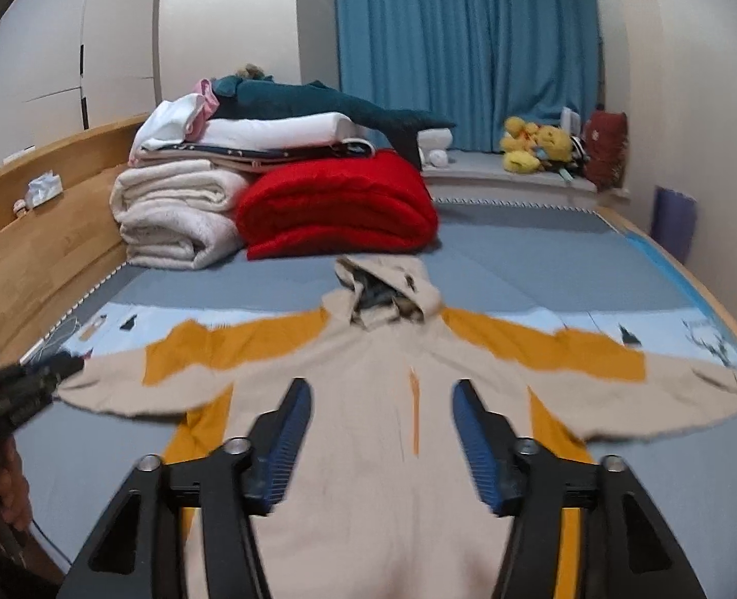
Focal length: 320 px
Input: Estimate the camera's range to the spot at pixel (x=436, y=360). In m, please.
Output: I'd estimate 0.513 metres.
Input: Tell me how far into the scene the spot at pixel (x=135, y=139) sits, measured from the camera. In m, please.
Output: Close to 0.849 metres.
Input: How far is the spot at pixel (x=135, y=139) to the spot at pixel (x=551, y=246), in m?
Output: 1.531 metres
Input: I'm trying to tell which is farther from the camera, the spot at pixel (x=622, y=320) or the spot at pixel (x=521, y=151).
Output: The spot at pixel (x=521, y=151) is further.
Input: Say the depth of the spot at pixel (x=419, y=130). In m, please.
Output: The depth is 0.864 metres.
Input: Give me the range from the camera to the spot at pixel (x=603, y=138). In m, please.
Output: Roughly 0.956 metres from the viewpoint.
